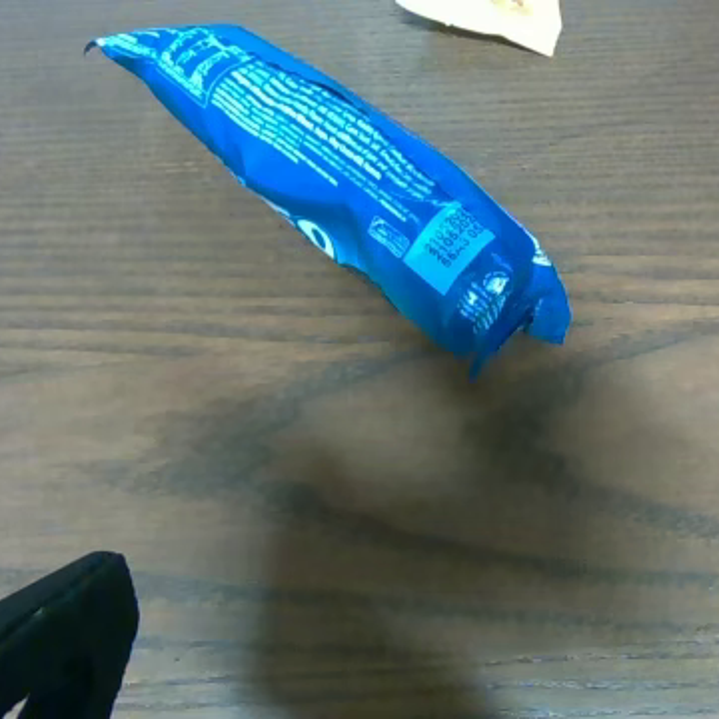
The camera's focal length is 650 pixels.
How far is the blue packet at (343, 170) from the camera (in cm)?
20.9
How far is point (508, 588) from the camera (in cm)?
18.7
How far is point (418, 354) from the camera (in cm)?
21.4
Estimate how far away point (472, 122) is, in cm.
24.9
